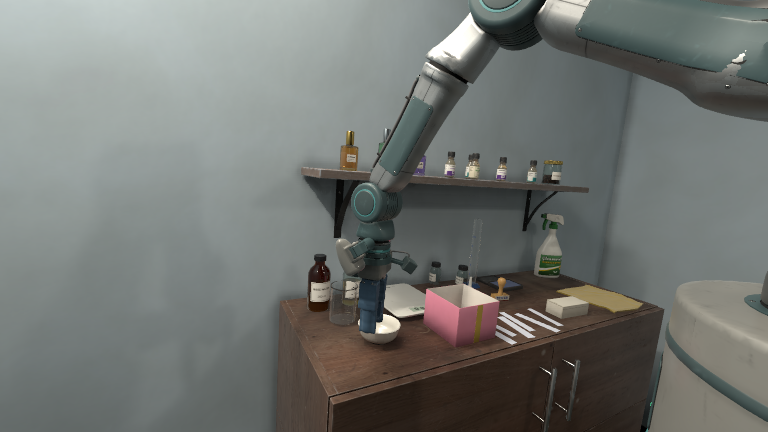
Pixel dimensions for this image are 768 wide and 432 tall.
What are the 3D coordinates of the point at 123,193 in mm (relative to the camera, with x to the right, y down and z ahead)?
(-599, -52, 753)

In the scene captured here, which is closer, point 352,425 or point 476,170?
point 352,425

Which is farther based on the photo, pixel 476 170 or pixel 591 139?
pixel 591 139

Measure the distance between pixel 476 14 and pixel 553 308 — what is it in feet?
2.877

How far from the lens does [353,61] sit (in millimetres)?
958

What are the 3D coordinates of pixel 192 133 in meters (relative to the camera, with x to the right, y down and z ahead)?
(-0.466, -0.201, 0.798)

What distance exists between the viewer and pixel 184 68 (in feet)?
2.528

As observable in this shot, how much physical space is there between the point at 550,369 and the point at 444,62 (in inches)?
31.76

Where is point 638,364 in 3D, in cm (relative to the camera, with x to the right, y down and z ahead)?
(85.2, 49.7, 109.7)

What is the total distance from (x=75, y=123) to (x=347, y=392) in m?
0.790

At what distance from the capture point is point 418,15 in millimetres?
1033

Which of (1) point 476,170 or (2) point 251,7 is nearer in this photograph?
(2) point 251,7

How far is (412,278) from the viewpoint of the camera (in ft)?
3.881

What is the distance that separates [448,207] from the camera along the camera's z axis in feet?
3.970

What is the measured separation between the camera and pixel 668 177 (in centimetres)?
150.6

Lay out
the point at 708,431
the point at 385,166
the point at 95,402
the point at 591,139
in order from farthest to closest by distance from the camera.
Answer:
the point at 591,139
the point at 95,402
the point at 385,166
the point at 708,431

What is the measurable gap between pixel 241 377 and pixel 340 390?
0.511m

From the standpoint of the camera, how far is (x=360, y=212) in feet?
1.960

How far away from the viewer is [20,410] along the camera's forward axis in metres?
0.727

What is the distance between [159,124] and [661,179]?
197.3 cm

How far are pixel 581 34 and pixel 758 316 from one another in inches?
13.45

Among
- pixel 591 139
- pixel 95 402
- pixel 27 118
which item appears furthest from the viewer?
pixel 591 139

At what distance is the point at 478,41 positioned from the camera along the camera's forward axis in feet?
1.518
